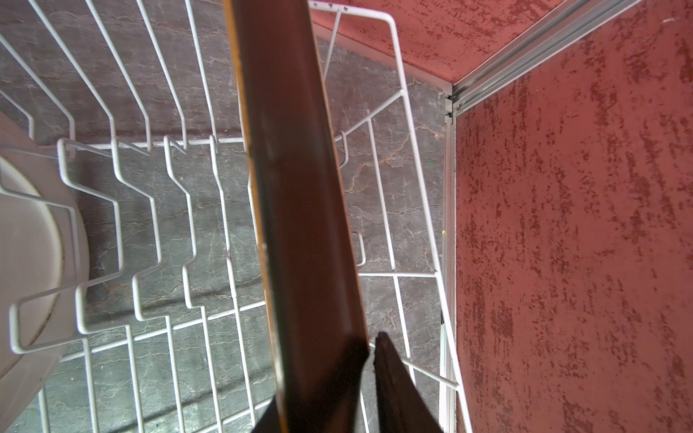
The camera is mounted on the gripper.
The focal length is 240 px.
> Could you check which is nearer to the camera, the surface at x=491, y=406 or the surface at x=90, y=134?
the surface at x=90, y=134
> Could you check which is nearer to the camera, the surface at x=457, y=68 or the surface at x=211, y=295?
the surface at x=211, y=295
> Could you check which is nearer to the camera, the surface at x=63, y=329 or the surface at x=147, y=102?
the surface at x=63, y=329
> What distance separates the surface at x=545, y=156 from the camera?
30.4 cm
> Estimate the true distance between the surface at x=147, y=102 and the surface at x=90, y=134.
5.2 cm
> What is the direct line distance between the surface at x=457, y=68 and the surface at x=211, y=295?
44.8 cm
